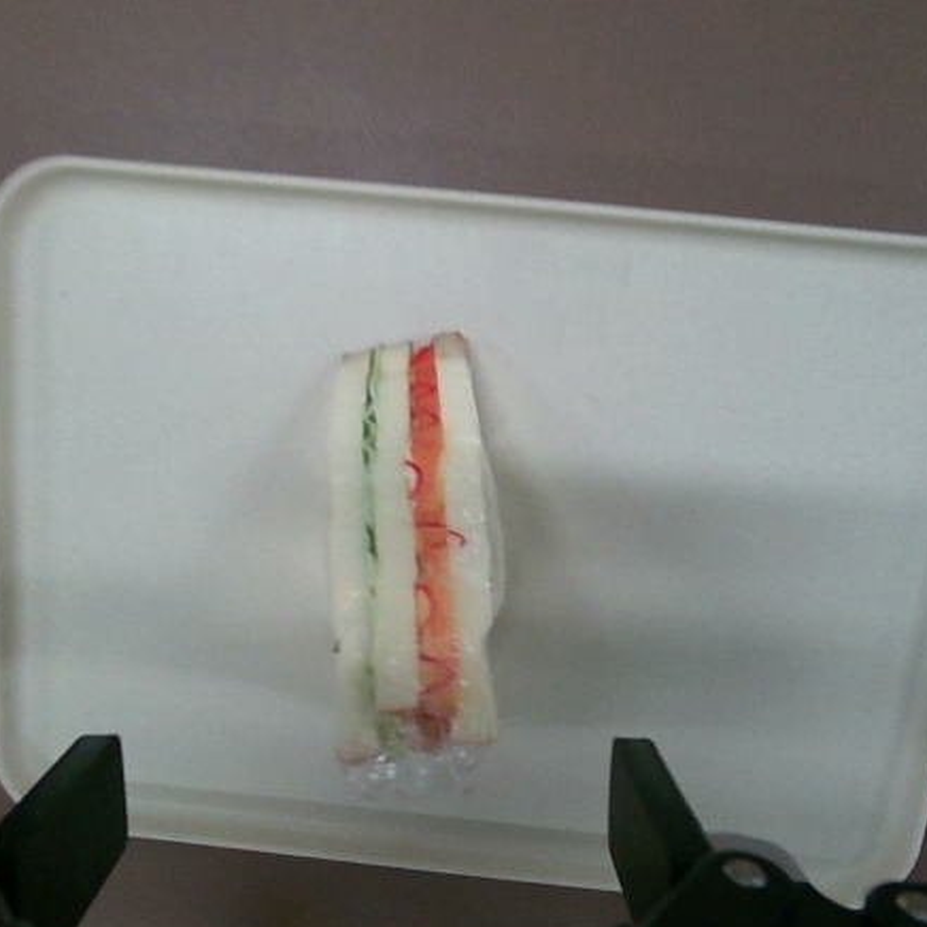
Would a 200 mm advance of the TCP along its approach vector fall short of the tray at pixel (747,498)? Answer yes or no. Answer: No
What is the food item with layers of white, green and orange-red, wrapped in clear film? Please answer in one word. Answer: Sandwich
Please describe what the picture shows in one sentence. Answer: A plastic-wrapped sandwich with green and orange-red fillings lies on a pale tray resting on a brownish surface, with two dark gripper fingers visible at the lower edge.
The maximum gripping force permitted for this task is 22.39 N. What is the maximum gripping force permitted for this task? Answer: 22.39 N
